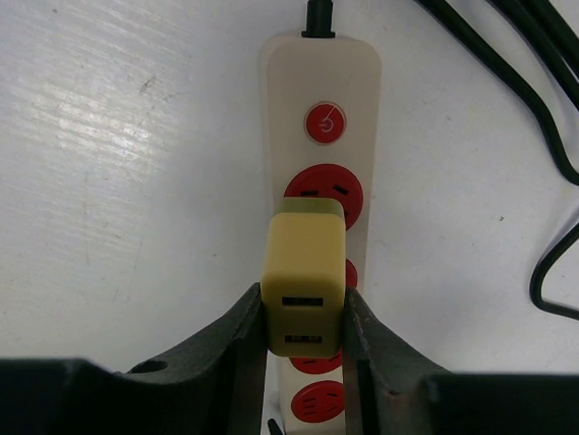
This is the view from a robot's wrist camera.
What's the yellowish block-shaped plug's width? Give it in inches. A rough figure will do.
1 in.
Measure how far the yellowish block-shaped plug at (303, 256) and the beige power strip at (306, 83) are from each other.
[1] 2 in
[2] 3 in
[2]
